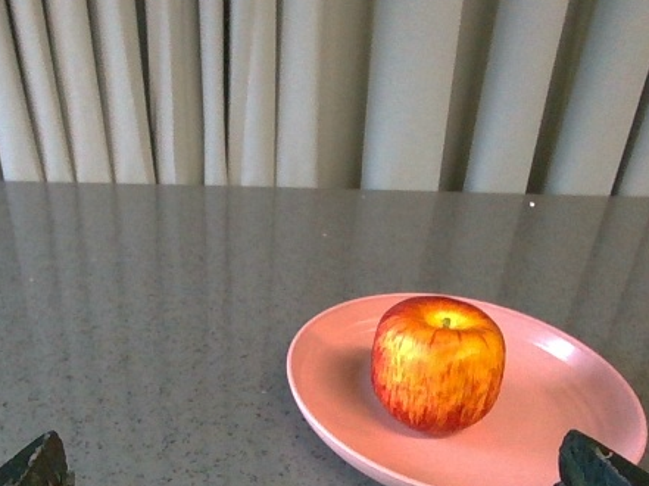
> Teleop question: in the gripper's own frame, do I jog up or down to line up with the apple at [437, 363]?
Down
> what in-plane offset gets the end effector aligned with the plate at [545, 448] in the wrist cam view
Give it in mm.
Right: 153 mm, down: 153 mm
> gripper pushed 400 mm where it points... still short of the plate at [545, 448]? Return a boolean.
False
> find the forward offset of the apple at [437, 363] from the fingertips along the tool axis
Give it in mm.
163 mm
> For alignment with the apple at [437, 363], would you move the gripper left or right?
Right
